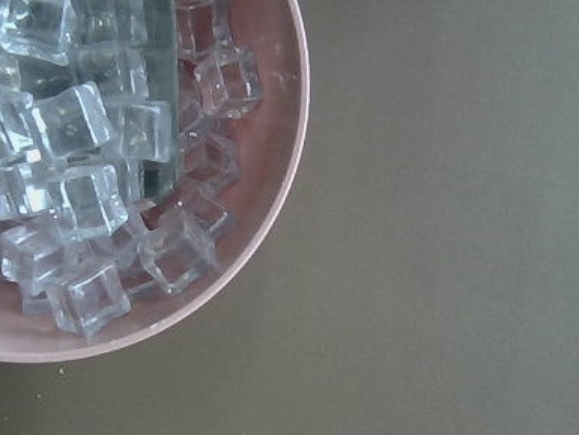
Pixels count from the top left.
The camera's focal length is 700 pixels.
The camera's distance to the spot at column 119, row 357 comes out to 34 cm.
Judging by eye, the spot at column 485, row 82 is 37 cm from the camera.
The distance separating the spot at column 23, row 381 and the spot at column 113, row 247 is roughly 11 cm.
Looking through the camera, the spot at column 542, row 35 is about 38 cm away.
